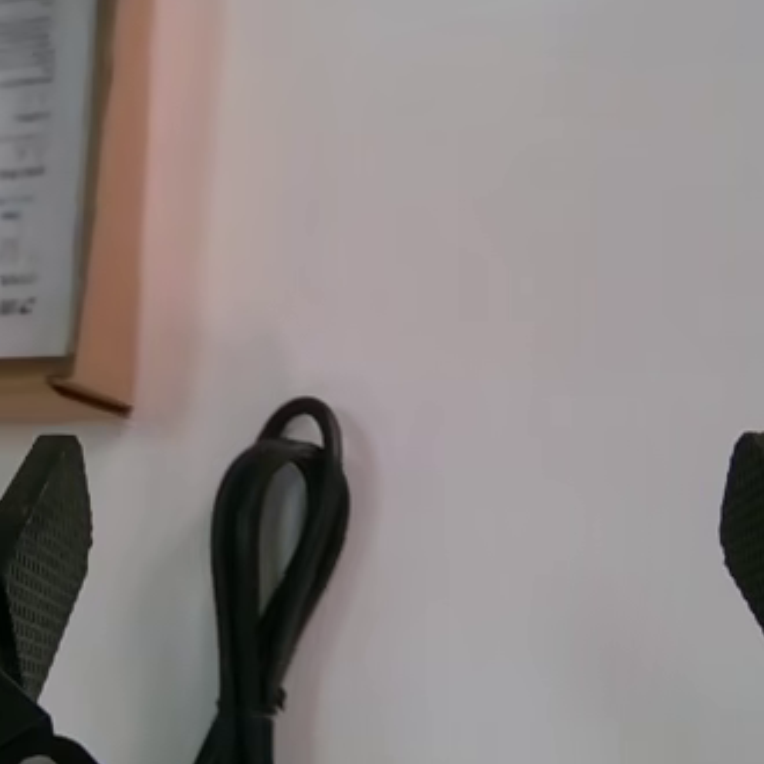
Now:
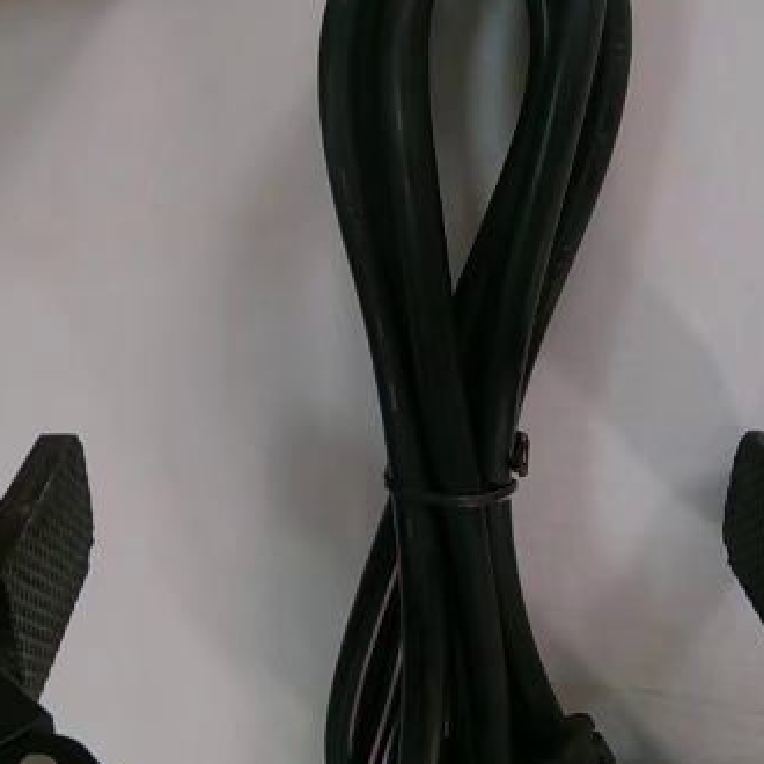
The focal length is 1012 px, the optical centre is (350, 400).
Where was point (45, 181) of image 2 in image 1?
hidden
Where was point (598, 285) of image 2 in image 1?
[324, 616]
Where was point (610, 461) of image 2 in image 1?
[322, 703]
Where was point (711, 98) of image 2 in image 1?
[378, 538]
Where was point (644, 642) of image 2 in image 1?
out of view
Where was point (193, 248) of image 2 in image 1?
[126, 572]
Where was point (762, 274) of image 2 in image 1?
[394, 619]
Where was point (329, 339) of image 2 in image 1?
[191, 627]
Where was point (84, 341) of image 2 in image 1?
hidden
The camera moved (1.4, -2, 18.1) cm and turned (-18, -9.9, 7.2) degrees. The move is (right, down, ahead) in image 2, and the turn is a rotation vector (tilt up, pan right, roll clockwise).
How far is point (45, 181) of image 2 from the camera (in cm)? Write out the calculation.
Same point in image 1: hidden, so can't triangulate
Estimated depth ≈ 19.4 cm
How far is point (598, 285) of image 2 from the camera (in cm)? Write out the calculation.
Same point in image 1: (324, 616)
Lens distortion: small
With the camera's turn undone = (324, 616) rotated by (18, 9.9, -7.2) degrees = (507, 286)
Shift in x = 507 - 598 = -91 px
Pixels from centre = 507 - 350 = 157 px
Depth = (focal length * move right - pixels from centre * move ahead) / shift = (1012 * 1.4 - 157 * 18.1) / (-91) = (1416.8 - 2841.7) / (-91) = -1424.9 / (-91) = 15.7 cm
